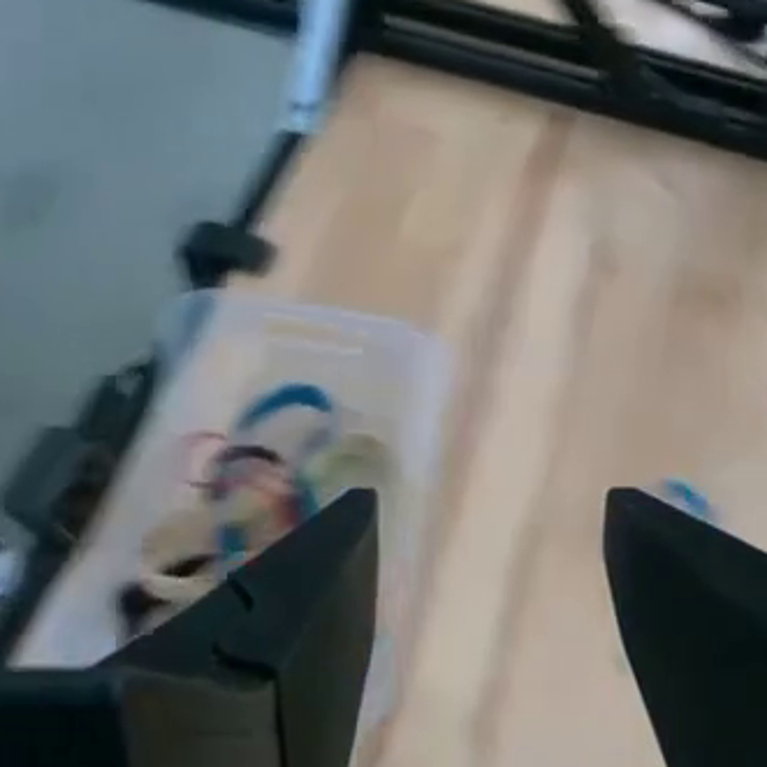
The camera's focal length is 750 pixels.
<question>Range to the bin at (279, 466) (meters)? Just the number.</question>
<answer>0.419</answer>
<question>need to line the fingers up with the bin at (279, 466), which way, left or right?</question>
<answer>left</answer>
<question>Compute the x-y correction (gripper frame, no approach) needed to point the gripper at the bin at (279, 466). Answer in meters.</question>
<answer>left by 0.088 and down by 0.133</answer>
